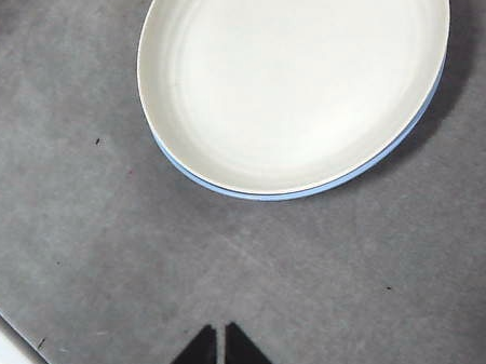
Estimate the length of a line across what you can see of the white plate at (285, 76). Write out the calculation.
Actual size ≈ 19.9 cm
Edge pixels: (138, 82), (436, 82)
Apparent size = 436 - 138 = 298 px
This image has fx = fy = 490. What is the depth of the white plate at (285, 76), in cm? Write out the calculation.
Depth = focal length * actual size / apparent size = 490 * 19.9 / 298 = 32.7 cm
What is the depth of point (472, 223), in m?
0.28
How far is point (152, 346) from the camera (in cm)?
32.8
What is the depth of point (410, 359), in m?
0.27
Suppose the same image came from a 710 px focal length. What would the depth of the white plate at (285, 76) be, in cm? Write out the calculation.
Depth = focal length * actual size / apparent size = 710 * 19.9 / 298 = 47.4 cm
